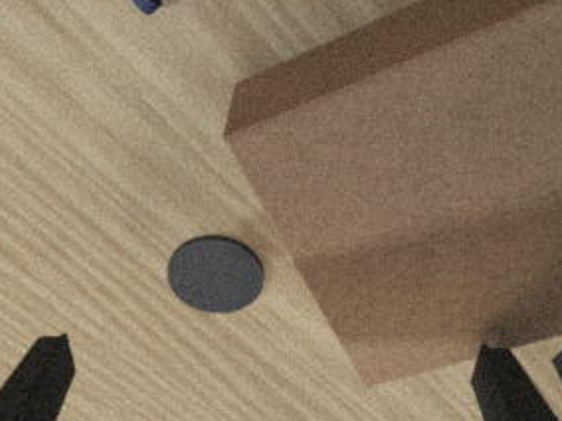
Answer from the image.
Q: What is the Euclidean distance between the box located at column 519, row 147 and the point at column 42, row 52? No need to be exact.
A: 91 millimetres
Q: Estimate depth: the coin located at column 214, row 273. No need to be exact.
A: 141 millimetres
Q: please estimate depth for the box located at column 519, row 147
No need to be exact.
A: 92 millimetres
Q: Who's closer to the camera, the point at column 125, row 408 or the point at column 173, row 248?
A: The point at column 173, row 248
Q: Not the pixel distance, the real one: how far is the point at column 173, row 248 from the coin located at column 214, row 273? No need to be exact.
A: 12 millimetres
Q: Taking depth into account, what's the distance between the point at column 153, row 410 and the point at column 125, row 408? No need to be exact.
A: 9 millimetres
